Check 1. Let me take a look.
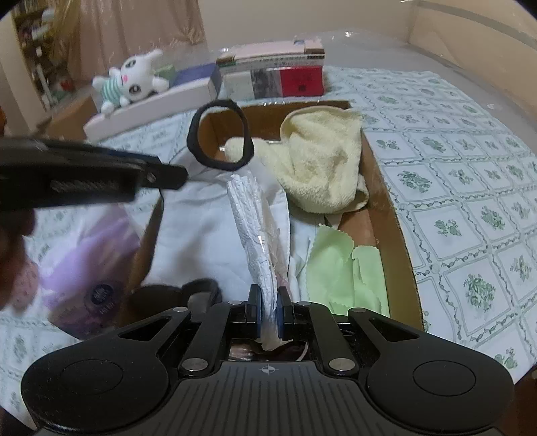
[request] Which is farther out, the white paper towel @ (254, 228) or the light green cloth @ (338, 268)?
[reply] The light green cloth.
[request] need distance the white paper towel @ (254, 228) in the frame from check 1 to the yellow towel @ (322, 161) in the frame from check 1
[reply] 5.4 inches.
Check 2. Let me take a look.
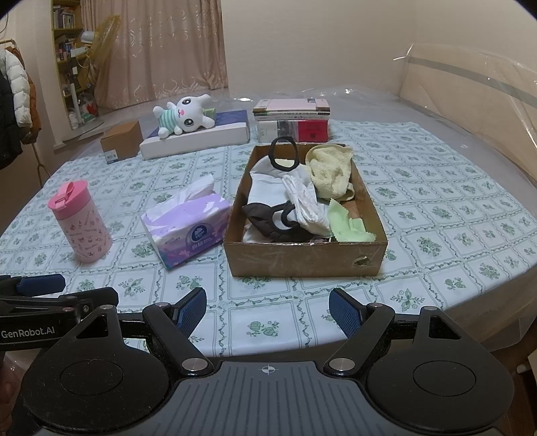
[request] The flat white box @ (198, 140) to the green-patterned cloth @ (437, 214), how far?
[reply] 26.7 inches.
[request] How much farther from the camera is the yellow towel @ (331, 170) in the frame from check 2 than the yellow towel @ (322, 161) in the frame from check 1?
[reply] 8.5 inches.
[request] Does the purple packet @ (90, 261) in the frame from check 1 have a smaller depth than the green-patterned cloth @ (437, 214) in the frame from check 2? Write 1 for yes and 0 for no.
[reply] 1
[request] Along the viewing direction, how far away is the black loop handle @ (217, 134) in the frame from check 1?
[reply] 14.4 inches.
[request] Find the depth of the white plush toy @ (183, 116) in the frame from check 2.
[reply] 26.9 inches.
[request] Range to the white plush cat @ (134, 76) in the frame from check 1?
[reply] 17.2 inches.
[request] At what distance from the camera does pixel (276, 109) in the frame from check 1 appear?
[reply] 13.1 inches.
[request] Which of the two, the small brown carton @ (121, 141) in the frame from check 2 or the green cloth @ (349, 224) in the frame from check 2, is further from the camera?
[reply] The small brown carton.
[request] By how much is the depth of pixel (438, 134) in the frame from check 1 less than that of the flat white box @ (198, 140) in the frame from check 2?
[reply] 13.7 inches.
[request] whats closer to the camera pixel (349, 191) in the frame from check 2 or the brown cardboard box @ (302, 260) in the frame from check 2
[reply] The brown cardboard box @ (302, 260) in the frame from check 2.
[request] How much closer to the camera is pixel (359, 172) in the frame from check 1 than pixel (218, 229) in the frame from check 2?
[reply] 4.2 inches.
